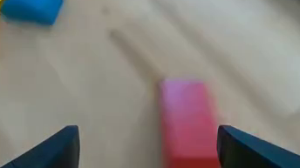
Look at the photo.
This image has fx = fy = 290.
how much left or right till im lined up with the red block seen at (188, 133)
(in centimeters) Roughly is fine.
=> Right 2 centimeters
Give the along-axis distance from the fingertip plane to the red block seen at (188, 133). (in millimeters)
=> Around 34 millimeters
